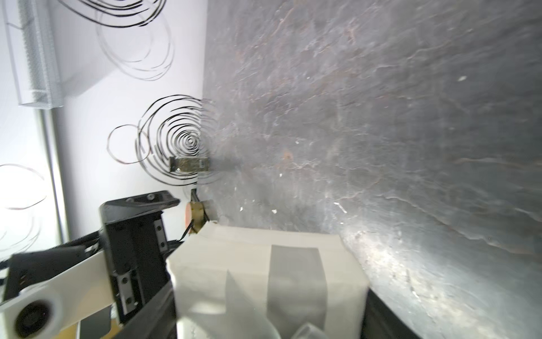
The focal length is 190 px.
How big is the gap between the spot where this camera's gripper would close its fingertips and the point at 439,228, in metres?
0.120

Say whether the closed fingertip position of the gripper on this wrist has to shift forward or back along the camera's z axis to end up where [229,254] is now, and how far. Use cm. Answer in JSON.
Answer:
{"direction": "back", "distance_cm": 2.1}

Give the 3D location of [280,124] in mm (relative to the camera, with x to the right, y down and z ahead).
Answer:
(21, -59, 270)

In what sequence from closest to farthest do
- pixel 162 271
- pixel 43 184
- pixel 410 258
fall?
pixel 410 258 < pixel 162 271 < pixel 43 184

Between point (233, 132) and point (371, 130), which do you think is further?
point (233, 132)

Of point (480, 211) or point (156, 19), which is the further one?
point (156, 19)

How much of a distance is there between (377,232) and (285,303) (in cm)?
13.0

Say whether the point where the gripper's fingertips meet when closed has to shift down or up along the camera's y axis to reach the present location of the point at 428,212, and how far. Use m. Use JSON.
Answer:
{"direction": "up", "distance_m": 0.022}

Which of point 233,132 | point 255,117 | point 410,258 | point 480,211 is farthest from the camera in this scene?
point 233,132

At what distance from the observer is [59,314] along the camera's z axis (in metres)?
0.153

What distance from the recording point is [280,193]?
27.2 cm

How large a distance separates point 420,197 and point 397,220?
0.077ft

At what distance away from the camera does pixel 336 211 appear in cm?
19.4

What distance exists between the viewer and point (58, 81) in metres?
0.478

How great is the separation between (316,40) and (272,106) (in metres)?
0.101

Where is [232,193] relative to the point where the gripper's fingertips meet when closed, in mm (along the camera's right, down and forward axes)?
(-75, 0, 327)

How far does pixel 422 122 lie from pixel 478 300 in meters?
0.106

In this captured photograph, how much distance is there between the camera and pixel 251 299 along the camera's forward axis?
2.57 inches

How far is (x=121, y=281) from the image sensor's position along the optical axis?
192 mm

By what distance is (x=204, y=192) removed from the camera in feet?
2.037

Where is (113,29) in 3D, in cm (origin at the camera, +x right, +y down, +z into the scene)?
(-42.5, -36.2, 52.6)

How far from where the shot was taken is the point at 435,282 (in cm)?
12.8

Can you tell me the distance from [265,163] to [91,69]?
0.587 m

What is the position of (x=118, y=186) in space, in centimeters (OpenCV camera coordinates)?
(-49.4, 5.4, 63.4)

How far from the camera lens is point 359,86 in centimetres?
17.2

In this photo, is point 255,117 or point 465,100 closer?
point 465,100

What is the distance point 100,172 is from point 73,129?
132 mm
